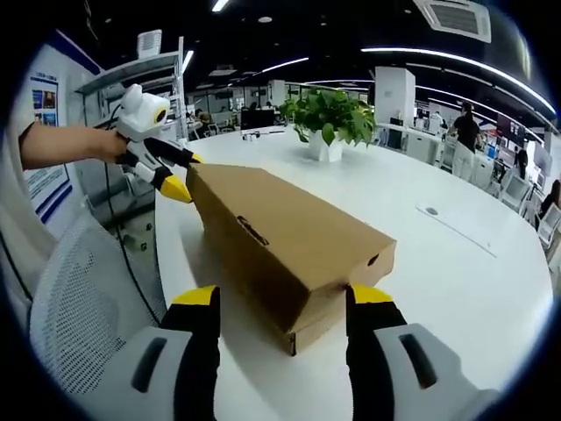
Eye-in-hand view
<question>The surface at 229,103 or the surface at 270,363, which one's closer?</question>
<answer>surface at 270,363</answer>
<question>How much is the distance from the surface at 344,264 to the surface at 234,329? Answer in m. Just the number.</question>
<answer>0.17</answer>
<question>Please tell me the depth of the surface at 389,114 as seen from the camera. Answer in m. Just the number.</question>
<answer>4.21</answer>
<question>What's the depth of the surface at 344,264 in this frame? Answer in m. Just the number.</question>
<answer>0.10</answer>
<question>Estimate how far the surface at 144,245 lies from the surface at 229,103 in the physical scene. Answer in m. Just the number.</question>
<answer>6.20</answer>
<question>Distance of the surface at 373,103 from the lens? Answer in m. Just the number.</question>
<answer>4.62</answer>
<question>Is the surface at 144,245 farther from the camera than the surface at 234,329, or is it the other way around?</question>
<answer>surface at 144,245</answer>
